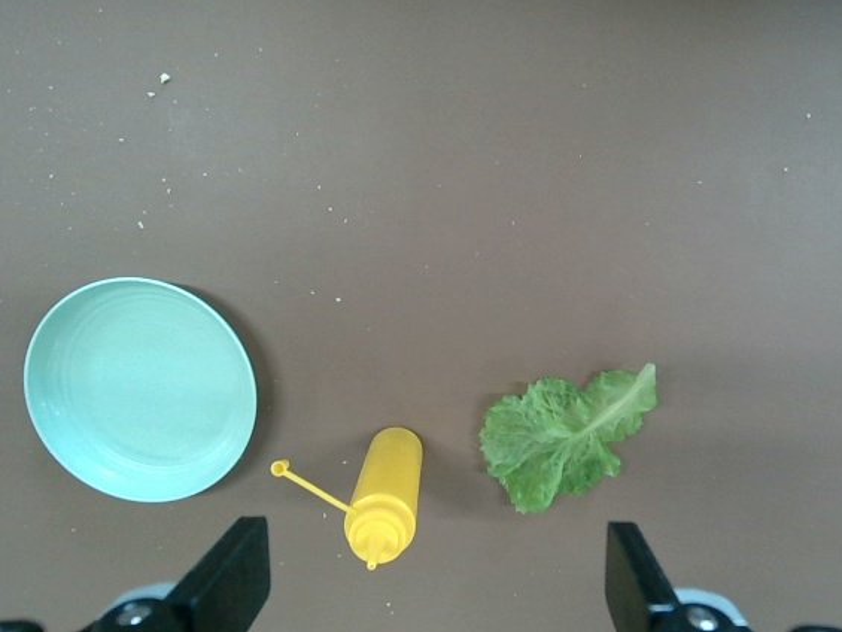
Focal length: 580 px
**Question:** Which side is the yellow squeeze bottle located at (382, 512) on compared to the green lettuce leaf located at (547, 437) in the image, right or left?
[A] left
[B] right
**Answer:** A

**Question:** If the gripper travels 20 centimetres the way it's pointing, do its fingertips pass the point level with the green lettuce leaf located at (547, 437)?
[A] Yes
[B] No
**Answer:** B

